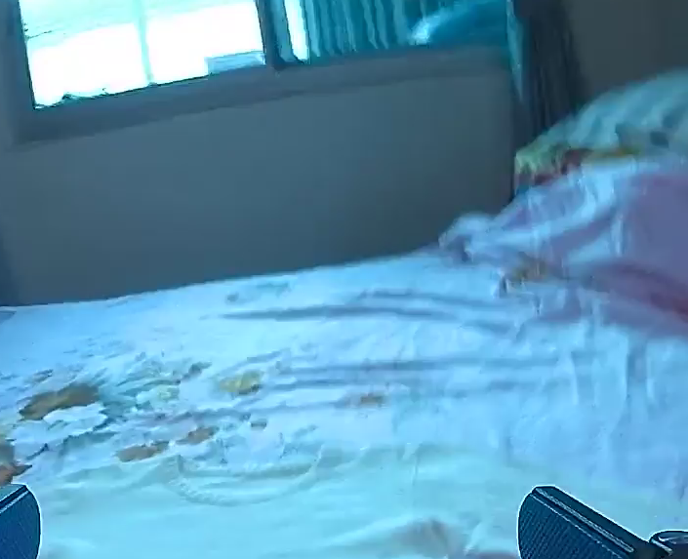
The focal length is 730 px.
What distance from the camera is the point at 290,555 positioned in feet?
1.901

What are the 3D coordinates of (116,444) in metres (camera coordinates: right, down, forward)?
(-0.269, 0.195, 0.822)

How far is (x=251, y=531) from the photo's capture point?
620 mm

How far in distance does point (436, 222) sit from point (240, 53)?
85.5 cm

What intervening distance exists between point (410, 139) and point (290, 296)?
1.031 metres

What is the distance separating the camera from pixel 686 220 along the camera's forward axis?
3.116ft

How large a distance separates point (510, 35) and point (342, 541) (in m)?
1.883

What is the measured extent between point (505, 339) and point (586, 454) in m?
0.334

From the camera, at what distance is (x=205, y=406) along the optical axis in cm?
90.9

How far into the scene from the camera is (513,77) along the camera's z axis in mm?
2156

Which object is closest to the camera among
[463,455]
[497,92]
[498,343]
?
[463,455]

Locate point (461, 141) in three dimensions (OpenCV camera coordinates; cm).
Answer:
(36.9, -43.0, 223.9)

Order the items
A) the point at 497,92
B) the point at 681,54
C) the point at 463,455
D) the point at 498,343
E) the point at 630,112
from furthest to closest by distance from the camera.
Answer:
the point at 497,92 > the point at 681,54 > the point at 630,112 > the point at 498,343 > the point at 463,455

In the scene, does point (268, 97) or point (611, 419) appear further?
point (268, 97)

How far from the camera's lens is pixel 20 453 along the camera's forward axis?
2.721 ft

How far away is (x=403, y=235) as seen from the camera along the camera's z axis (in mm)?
2274

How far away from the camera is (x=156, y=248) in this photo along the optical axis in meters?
2.284

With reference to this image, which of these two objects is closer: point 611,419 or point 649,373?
point 611,419

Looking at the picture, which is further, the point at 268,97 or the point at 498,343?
the point at 268,97

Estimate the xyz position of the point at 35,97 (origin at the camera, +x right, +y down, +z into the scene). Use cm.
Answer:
(-105.8, -64.7, 232.0)

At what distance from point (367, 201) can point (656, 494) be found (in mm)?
1743

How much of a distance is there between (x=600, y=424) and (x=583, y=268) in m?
0.380

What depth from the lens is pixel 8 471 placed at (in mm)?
782
